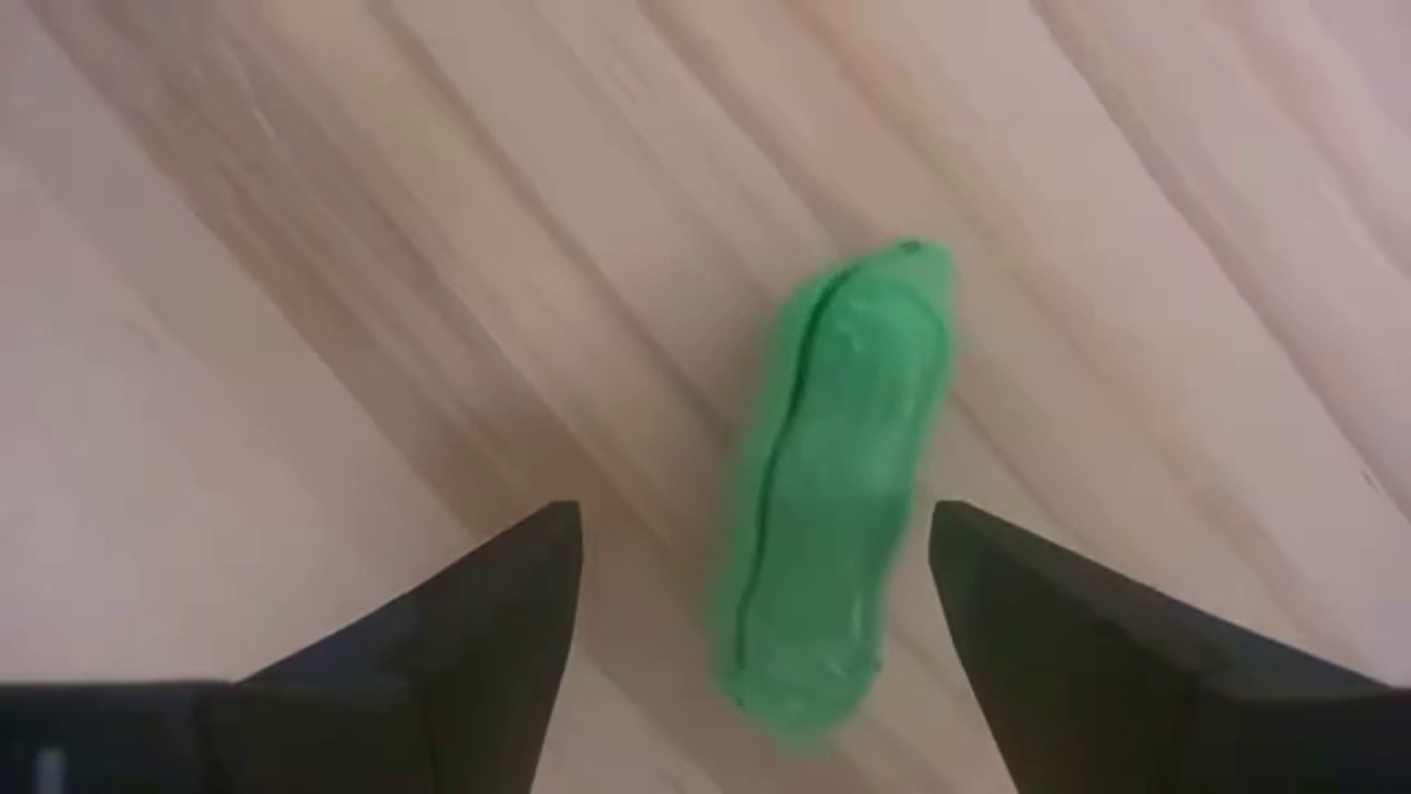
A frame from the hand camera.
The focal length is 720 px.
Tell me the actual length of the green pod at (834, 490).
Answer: 8.4 centimetres.
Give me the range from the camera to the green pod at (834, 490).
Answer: 11.3 centimetres.
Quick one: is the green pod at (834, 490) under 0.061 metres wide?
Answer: Yes.
